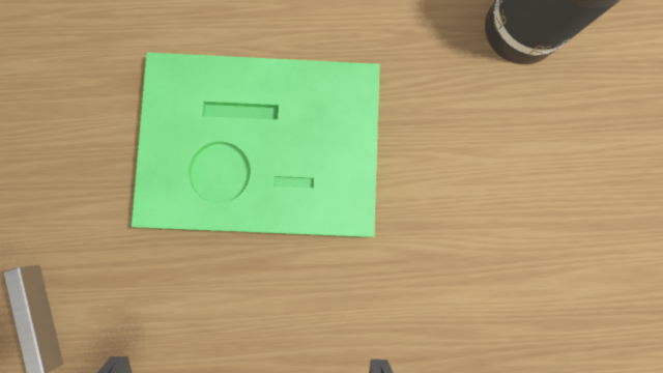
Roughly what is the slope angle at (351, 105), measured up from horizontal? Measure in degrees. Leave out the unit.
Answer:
0
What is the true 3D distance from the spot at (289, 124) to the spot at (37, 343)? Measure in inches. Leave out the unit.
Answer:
7.3
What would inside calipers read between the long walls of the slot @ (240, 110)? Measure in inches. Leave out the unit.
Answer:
0.4
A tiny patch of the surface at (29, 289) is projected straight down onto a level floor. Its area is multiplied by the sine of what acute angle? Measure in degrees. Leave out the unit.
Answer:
1
